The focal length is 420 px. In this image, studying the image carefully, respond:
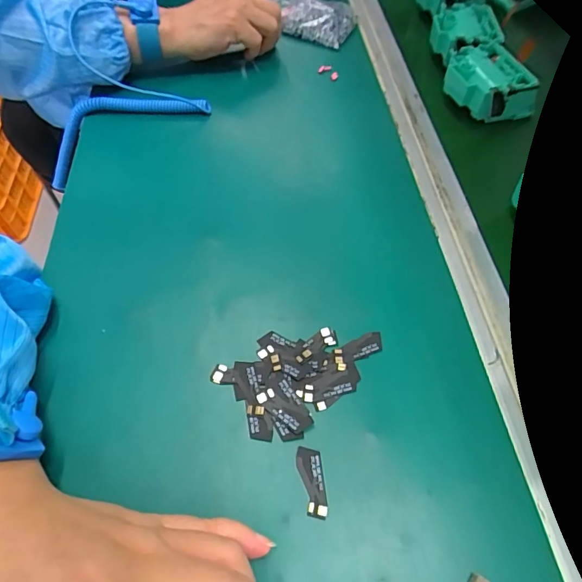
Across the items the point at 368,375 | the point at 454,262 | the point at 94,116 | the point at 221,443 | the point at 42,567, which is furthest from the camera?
the point at 94,116

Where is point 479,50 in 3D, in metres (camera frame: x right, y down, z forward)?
(0.195, -0.249, 0.437)

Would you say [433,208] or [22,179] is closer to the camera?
[433,208]

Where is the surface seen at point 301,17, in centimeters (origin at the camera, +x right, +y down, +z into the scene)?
(1.3, -33.8, 52.0)

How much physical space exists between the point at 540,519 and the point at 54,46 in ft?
1.679

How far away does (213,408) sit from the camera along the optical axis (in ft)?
0.850

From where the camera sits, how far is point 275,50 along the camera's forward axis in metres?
0.504

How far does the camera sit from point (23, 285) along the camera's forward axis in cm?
25.2

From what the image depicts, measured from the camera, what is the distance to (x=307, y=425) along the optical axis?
251 mm

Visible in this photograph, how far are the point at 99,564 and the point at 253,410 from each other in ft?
0.367

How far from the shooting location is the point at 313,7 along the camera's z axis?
517 millimetres

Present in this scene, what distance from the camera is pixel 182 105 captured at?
1.362ft

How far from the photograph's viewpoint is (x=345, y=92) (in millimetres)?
470

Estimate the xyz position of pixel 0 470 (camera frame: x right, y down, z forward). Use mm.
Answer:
(-133, 83, 194)

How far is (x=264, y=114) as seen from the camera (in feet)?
1.587

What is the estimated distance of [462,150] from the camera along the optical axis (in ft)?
1.634

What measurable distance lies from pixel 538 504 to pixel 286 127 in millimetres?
415

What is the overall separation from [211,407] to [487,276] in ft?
0.728

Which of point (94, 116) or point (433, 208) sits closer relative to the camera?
point (433, 208)

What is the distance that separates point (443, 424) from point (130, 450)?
0.625 feet

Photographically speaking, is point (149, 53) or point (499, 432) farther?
point (149, 53)

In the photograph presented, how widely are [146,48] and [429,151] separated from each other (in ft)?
0.991

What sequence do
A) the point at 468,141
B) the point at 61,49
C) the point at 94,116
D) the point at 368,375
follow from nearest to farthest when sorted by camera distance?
1. the point at 368,375
2. the point at 61,49
3. the point at 94,116
4. the point at 468,141
